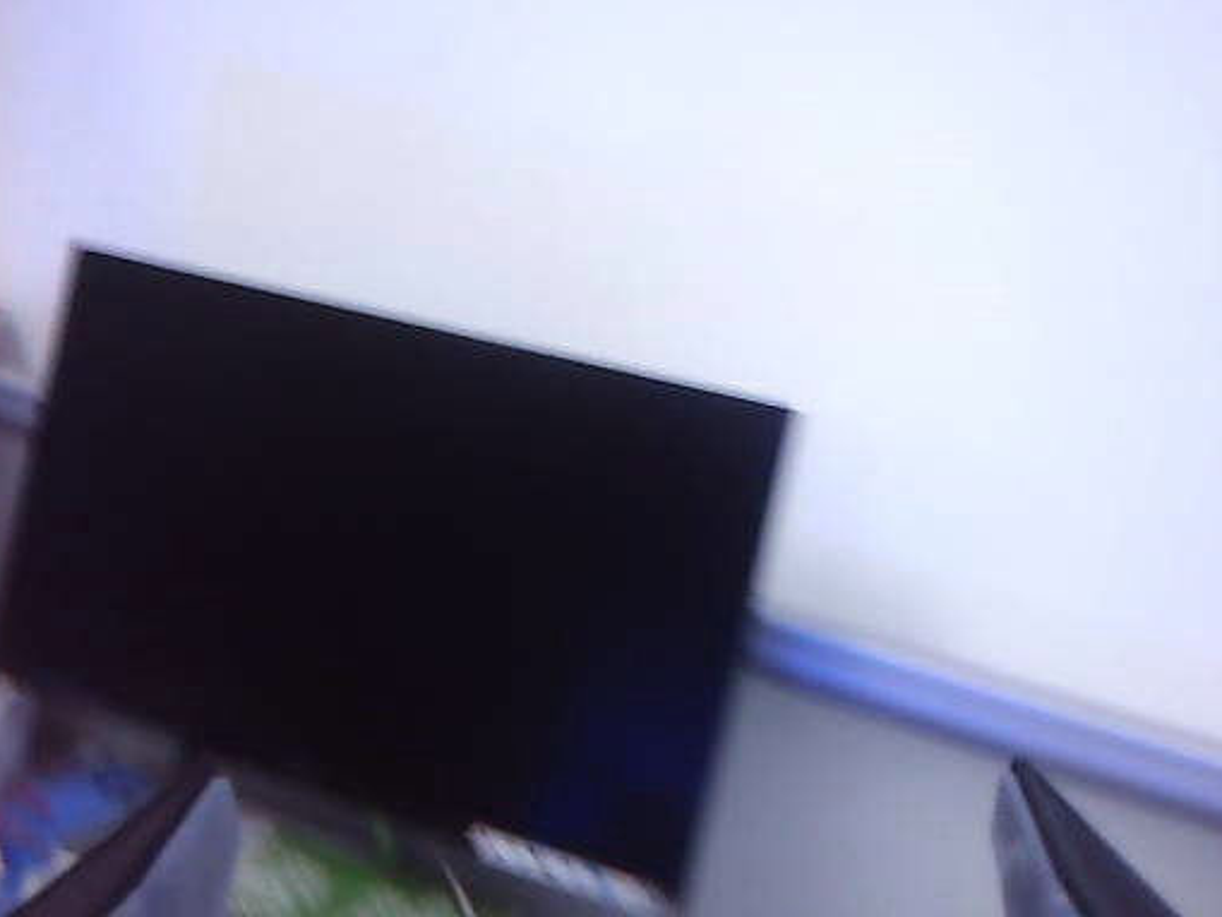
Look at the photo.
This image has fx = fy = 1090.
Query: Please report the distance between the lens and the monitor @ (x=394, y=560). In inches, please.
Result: About 27.9 inches.
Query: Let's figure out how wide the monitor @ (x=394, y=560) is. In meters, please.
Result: The monitor @ (x=394, y=560): about 0.314 meters.
